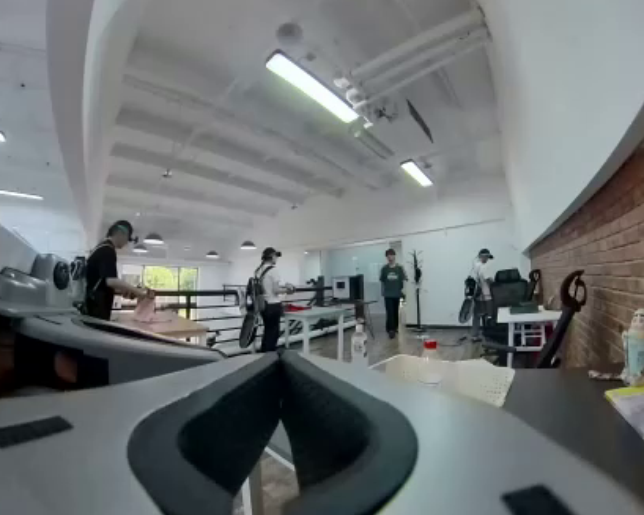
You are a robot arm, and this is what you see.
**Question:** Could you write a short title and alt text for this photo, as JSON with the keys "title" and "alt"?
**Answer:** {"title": "A Busy Workspace in Wide Angle", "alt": "People standing around tables in a white room with ceiling lights, seen past grey and black equipment in the foreground."}

**Question:** The box located at [465, 377] and point [197, 70]: which is further from the camera?
**Answer:** point [197, 70]

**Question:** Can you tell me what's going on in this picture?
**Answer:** A wide-angle view shows a bright white room with a high ceiling where four people stand or work near tables, with grey and black equipment close to the camera.

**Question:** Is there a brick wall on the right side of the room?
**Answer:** Yes, there is a reddish-brown brick wall on the right.

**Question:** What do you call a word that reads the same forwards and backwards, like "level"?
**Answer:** It's called a palindrome.

